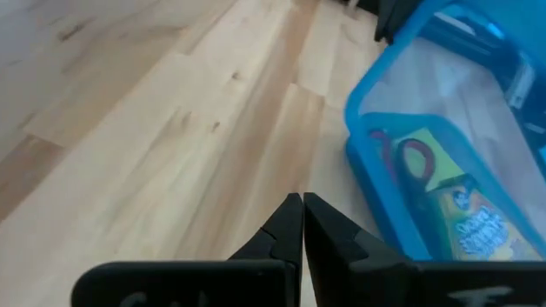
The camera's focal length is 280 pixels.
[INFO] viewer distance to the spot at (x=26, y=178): 18 cm
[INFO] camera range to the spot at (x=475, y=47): 53 cm
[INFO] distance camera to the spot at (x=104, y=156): 21 cm
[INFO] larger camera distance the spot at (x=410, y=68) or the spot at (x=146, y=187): the spot at (x=410, y=68)
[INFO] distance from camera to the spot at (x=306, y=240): 9 cm
